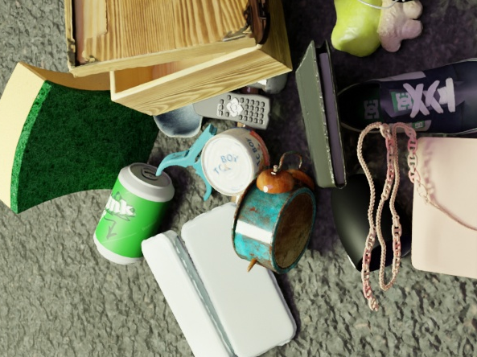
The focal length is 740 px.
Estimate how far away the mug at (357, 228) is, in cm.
90.6
